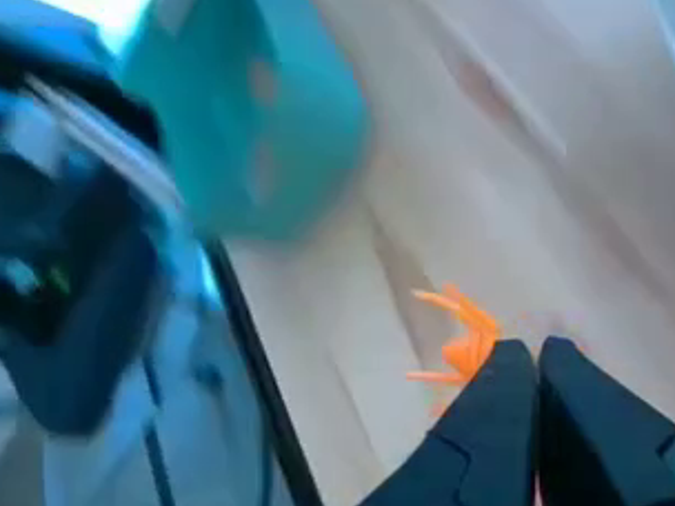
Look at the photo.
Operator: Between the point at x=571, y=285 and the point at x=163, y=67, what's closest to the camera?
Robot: It looks like the point at x=571, y=285 is nearer.
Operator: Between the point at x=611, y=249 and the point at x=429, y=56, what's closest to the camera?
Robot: It looks like the point at x=611, y=249 is nearer.
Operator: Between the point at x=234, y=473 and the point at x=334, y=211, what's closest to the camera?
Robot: It looks like the point at x=334, y=211 is nearer.
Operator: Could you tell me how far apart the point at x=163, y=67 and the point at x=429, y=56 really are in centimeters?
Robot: approx 23.2 centimeters
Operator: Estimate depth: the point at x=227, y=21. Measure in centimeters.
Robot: That's 54.6 centimeters.
